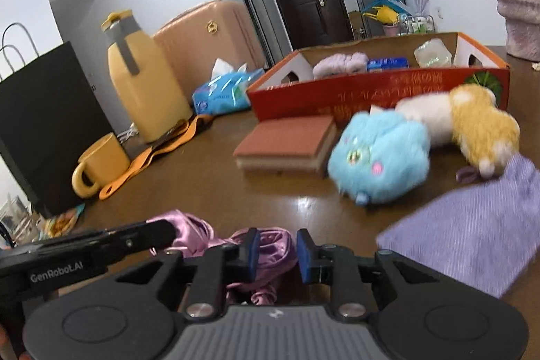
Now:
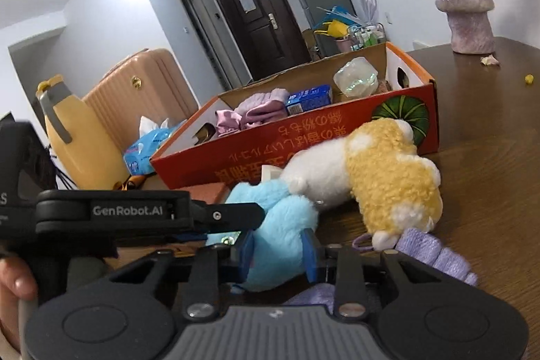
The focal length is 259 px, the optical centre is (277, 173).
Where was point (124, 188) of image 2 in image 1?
[190, 125]
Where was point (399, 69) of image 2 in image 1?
[471, 55]
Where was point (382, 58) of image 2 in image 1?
[453, 45]
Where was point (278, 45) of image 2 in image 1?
[322, 23]
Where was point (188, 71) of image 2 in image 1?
hidden
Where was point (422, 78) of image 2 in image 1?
[498, 63]
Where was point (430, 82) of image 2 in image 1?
[507, 67]
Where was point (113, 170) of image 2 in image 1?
[173, 109]
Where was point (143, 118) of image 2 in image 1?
[219, 61]
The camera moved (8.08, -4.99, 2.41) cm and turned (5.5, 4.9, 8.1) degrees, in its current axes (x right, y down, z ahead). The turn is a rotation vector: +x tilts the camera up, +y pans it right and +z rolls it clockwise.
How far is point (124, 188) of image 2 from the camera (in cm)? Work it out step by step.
Match in image 1: (190, 125)
Lens distortion: too large to triangulate
Depth ~ 45.7 cm
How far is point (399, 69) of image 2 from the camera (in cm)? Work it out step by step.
Match in image 1: (471, 55)
Lens distortion: too large to triangulate
Depth ~ 28.9 cm
